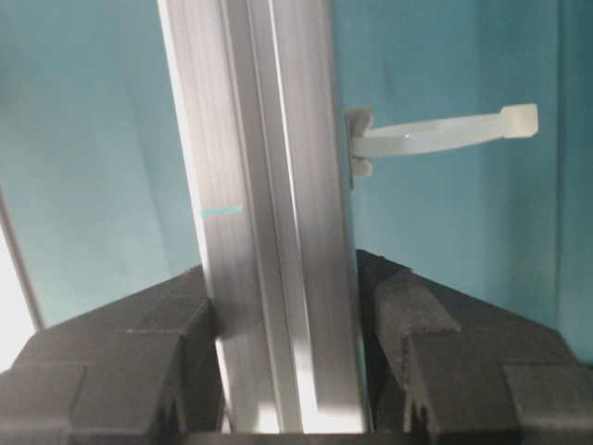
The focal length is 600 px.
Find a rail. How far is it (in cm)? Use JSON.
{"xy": [270, 185], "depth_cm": 12.0}
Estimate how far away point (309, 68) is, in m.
0.11
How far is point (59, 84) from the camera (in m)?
0.49
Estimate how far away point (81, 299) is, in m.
0.55
